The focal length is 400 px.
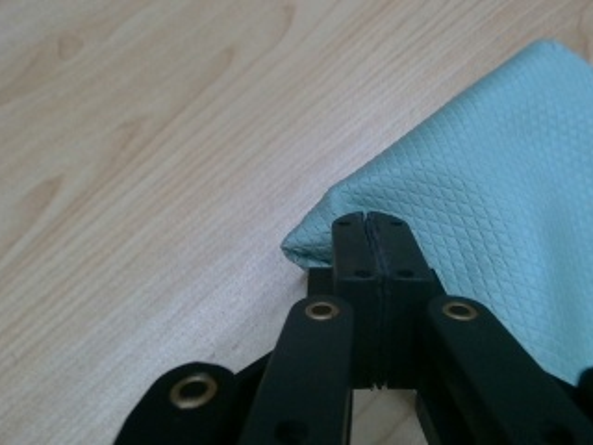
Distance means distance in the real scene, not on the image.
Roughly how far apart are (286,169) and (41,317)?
0.09m

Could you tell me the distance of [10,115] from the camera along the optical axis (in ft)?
0.56

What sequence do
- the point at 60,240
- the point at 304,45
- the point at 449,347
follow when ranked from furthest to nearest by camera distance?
the point at 304,45, the point at 60,240, the point at 449,347

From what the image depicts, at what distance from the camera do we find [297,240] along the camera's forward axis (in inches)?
4.27

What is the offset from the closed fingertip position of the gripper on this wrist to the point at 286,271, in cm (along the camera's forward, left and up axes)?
(1.3, 2.1, -0.8)

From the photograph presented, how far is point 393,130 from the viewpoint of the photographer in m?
0.14

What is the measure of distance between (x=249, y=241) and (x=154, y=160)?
5.0 centimetres

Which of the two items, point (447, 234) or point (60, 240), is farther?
point (60, 240)

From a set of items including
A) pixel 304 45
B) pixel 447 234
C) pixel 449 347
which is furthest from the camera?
pixel 304 45

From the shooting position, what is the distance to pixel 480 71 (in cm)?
14.8

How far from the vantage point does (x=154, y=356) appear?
0.399 feet

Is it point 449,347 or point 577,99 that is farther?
point 577,99

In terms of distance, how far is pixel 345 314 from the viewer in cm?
7.0

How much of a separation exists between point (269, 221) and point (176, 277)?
34 mm

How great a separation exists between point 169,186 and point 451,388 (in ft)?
0.38

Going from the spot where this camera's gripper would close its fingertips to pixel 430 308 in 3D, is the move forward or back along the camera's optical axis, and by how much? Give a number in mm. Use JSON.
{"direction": "back", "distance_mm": 43}

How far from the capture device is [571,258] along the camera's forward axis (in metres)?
0.09

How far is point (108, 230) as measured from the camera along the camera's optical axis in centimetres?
14.2

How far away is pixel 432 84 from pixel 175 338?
4.95 inches

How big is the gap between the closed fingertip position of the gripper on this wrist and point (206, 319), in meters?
0.05

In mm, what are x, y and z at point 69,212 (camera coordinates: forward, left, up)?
(147, 80, 4)

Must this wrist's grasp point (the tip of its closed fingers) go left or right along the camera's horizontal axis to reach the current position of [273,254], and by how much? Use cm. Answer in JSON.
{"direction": "left", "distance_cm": 2.5}

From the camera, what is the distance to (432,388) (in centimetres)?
6.9

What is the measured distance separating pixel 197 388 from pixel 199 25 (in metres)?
0.16

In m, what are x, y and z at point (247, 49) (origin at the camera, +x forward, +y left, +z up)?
(0.168, 0.020, 0.072)

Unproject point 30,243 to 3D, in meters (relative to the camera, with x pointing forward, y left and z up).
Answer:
(0.144, 0.091, -0.007)

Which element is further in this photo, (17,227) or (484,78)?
(17,227)
